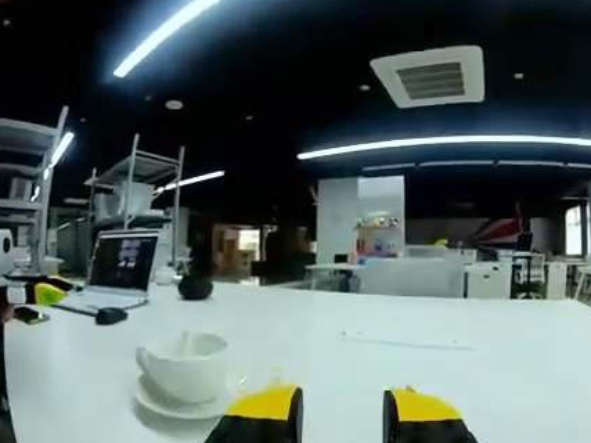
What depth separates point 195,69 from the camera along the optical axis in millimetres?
2484

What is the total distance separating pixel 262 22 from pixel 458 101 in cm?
198.3

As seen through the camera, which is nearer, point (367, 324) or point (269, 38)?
point (367, 324)

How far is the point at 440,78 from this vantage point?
212.3 cm

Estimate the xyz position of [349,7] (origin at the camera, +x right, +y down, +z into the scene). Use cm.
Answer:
(30.6, -155.4, 166.7)

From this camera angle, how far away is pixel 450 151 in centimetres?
413.0

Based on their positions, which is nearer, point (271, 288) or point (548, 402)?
point (548, 402)

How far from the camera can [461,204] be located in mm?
4591

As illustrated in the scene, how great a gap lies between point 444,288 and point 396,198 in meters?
3.261

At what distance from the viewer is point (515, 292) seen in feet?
12.187

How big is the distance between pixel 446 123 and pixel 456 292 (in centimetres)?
289.8

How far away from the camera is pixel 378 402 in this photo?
0.908 ft

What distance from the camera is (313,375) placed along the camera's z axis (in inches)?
14.35

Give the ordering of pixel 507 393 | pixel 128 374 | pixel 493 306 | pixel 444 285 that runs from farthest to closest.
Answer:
pixel 444 285 → pixel 493 306 → pixel 128 374 → pixel 507 393

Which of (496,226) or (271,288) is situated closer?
(271,288)

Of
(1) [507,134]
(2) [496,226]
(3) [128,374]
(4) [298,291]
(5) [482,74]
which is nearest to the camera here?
(3) [128,374]

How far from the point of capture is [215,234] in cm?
556.4

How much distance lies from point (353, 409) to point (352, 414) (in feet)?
0.040

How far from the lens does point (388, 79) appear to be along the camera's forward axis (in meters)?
2.310

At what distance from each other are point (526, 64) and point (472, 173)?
10.551 ft

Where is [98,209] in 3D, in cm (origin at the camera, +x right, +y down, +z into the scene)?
(-244.0, -21.1, 301.6)

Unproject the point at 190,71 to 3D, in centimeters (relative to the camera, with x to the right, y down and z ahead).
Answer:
(-108.3, -148.8, 249.6)

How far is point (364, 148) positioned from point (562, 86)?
2.926 metres
